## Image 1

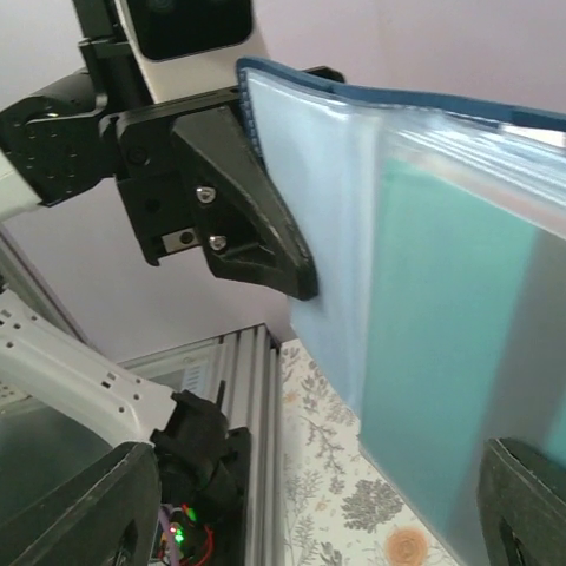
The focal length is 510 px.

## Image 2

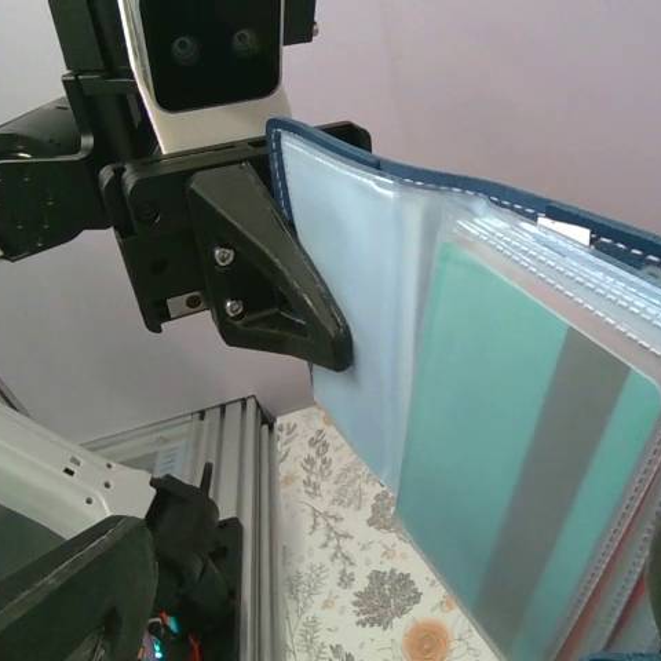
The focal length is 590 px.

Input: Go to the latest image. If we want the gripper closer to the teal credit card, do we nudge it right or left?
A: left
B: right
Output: B
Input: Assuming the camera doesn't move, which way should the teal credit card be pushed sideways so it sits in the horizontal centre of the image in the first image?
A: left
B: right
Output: A
